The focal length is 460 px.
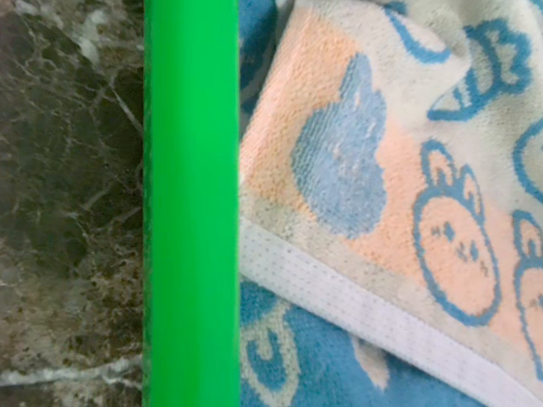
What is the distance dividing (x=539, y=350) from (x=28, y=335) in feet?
0.630

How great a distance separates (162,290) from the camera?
72 mm

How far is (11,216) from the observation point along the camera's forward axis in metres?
0.140

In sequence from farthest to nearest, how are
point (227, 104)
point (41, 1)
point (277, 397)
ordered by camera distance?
1. point (41, 1)
2. point (277, 397)
3. point (227, 104)

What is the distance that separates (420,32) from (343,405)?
0.127 meters

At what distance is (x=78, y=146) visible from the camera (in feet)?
0.511

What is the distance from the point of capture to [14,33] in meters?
0.145

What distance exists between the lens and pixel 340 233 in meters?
0.148

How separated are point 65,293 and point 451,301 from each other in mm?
135

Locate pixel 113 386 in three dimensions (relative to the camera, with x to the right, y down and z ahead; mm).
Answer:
(-58, 62, 158)

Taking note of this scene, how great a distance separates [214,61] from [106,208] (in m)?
0.101

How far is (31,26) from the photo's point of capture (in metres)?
0.148

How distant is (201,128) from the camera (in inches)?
2.91

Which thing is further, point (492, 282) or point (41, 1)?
point (492, 282)

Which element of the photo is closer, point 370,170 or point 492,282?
point 370,170

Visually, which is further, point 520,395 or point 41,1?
point 520,395

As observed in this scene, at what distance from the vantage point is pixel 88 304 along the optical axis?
15.4 centimetres

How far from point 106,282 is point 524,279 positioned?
0.166 metres

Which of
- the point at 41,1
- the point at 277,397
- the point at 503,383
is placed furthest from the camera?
the point at 503,383

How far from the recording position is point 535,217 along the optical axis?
224 mm

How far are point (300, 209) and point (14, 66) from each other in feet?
0.344

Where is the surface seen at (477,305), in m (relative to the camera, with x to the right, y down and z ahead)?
(0.072, 0.035, 0.181)

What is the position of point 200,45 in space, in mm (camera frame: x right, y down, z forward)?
(-12, -24, 76)
